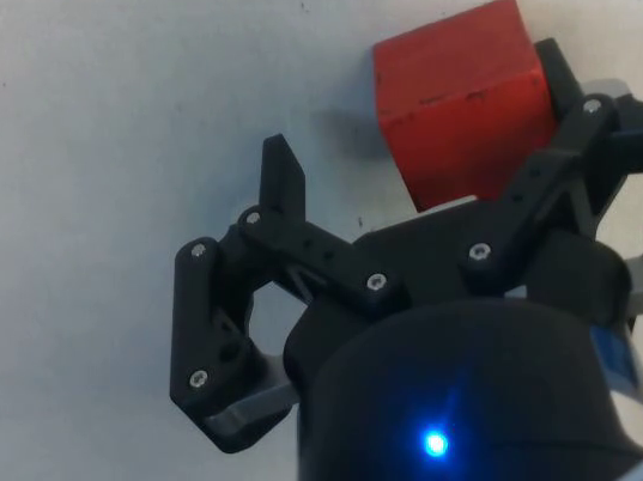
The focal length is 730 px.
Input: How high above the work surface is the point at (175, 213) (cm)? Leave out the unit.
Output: 0.0
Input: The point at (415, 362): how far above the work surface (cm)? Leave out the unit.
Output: 15.7
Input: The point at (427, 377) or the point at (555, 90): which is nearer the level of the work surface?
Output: point at (555, 90)
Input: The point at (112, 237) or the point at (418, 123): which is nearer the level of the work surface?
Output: point at (112, 237)
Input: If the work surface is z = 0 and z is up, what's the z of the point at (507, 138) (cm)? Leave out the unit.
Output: 5.4
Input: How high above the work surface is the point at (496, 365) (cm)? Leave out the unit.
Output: 16.0
